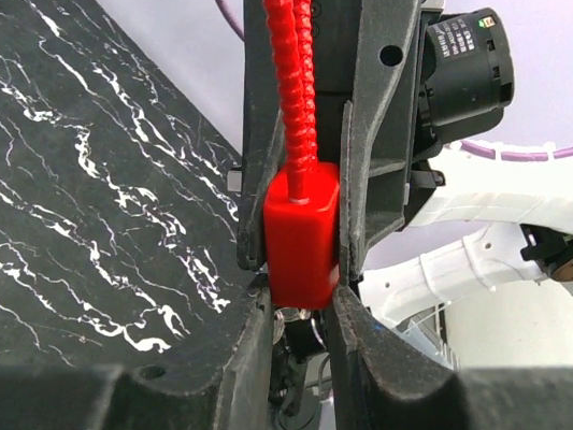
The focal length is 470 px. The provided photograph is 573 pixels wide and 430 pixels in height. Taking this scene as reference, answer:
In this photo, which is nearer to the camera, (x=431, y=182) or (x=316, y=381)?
(x=431, y=182)

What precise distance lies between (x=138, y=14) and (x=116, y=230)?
14.25 inches

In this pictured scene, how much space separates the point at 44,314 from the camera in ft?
1.336

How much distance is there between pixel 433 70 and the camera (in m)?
0.247

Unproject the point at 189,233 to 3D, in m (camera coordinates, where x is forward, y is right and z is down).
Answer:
(0.591, -0.121, 0.024)

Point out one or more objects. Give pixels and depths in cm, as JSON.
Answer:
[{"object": "key", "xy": [301, 242], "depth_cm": 11.7}]

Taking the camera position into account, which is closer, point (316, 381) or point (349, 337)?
point (349, 337)

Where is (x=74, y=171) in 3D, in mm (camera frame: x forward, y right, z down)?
(502, -224, -46)

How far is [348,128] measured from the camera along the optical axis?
0.138 meters

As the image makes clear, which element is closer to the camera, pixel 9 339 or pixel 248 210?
pixel 248 210

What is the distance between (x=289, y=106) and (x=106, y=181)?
47.2 cm

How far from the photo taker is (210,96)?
0.748 metres

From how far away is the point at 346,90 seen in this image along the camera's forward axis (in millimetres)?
176

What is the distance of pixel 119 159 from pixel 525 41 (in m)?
0.550

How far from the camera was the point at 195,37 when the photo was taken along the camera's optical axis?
2.315 feet

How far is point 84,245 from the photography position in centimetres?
46.9

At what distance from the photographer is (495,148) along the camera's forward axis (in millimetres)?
345

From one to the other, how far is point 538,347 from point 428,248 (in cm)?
215.8
